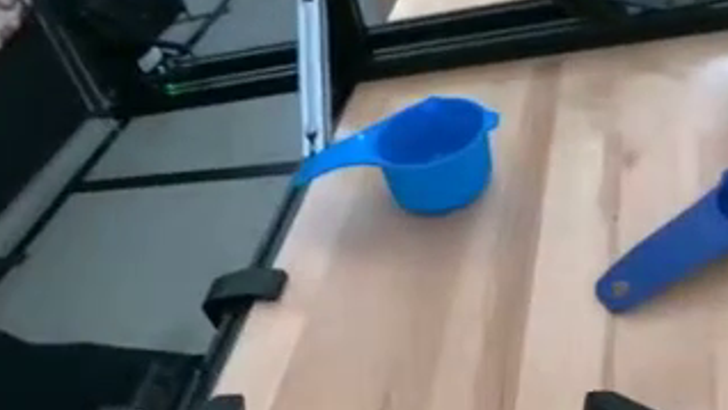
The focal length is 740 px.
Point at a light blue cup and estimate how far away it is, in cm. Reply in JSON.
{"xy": [424, 143], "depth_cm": 52.3}
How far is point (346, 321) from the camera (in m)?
0.46
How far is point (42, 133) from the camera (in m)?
2.65
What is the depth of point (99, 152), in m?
2.68
